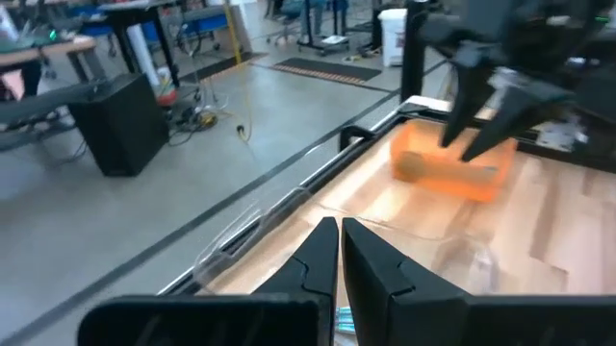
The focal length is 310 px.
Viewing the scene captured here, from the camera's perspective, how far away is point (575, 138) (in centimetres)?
58.1

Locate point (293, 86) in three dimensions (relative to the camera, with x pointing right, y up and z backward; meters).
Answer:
(-0.204, 1.022, -3.584)

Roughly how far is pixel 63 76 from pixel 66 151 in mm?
770

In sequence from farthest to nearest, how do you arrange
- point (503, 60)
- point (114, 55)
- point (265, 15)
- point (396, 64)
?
1. point (265, 15)
2. point (396, 64)
3. point (114, 55)
4. point (503, 60)

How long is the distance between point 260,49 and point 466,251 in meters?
5.205

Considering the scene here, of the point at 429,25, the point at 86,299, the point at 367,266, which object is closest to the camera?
the point at 367,266

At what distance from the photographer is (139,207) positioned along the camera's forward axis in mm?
1948

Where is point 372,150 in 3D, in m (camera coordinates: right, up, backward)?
(0.128, 0.053, -0.655)

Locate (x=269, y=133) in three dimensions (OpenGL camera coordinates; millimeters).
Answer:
(-351, 368, -2691)

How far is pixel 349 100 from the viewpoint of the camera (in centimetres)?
315.7

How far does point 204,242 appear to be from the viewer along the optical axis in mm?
1653

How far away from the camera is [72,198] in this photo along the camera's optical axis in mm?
2074

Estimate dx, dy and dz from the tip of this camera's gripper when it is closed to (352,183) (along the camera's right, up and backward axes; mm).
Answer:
(66, 6, -459)

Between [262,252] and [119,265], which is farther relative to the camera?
[119,265]

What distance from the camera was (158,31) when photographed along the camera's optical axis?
3.133 m

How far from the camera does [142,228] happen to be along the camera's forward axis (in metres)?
1.781

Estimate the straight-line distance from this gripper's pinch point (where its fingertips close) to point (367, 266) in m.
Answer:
0.038

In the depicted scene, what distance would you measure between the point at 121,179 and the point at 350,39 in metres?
3.930

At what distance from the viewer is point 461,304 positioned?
37mm

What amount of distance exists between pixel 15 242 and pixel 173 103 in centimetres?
191.0

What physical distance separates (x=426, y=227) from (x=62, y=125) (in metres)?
3.603

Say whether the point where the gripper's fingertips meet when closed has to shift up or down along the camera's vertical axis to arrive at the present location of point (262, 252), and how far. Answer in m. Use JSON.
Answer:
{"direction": "down", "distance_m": 0.091}

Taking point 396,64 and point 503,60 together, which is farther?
point 396,64

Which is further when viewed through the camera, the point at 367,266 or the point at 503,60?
the point at 503,60

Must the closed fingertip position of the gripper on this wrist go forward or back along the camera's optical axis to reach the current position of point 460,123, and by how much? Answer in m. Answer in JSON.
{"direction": "forward", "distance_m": 0.181}

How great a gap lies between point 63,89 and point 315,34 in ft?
11.676

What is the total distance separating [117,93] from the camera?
2.074m
